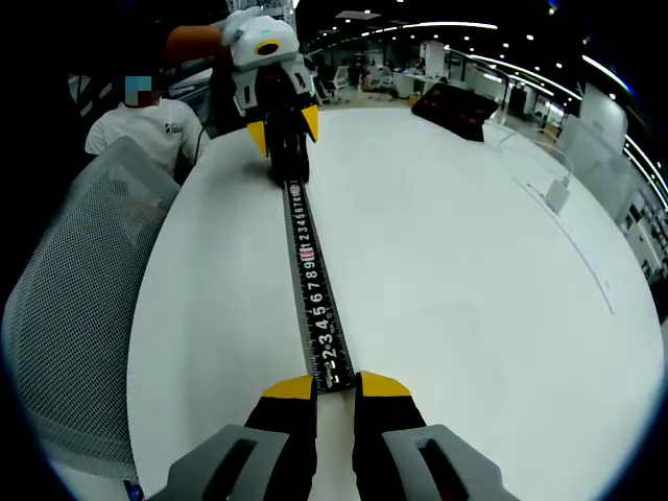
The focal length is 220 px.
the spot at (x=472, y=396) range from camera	107 millimeters
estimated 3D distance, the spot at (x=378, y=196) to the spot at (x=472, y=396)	205 millimeters
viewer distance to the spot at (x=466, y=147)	315 millimeters
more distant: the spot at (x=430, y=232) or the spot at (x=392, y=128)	the spot at (x=392, y=128)
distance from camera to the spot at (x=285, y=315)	154 millimeters
